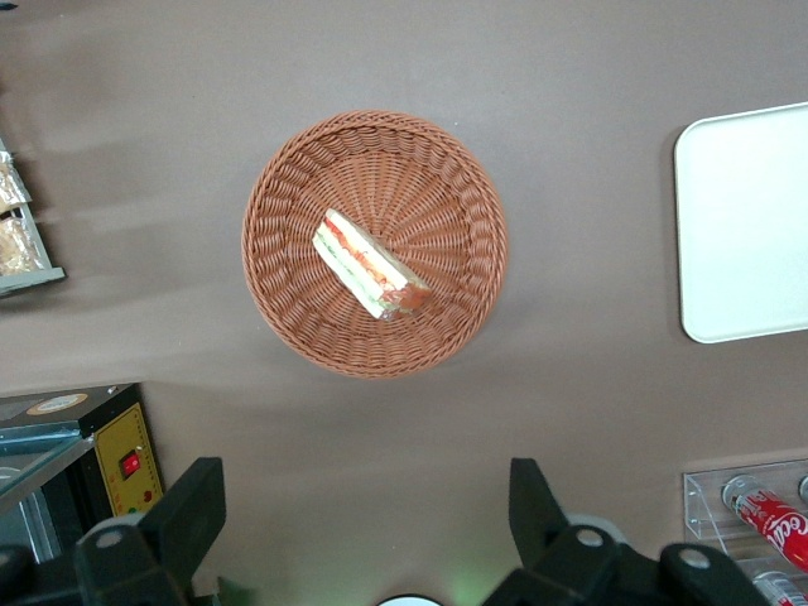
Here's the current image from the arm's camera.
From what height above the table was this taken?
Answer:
0.596 m.
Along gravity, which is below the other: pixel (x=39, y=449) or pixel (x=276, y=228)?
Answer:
Pixel (x=276, y=228).
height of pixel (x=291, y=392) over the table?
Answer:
0.000 m.
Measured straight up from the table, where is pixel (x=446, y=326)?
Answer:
0.032 m.
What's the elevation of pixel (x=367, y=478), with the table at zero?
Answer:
0.000 m.
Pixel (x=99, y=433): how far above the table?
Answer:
0.101 m.
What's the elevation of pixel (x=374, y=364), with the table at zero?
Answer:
0.046 m.
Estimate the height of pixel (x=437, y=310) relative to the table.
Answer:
0.016 m.
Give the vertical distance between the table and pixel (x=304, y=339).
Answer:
0.042 m.
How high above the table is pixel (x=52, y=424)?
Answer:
0.124 m.
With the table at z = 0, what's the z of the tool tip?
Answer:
0.447 m.
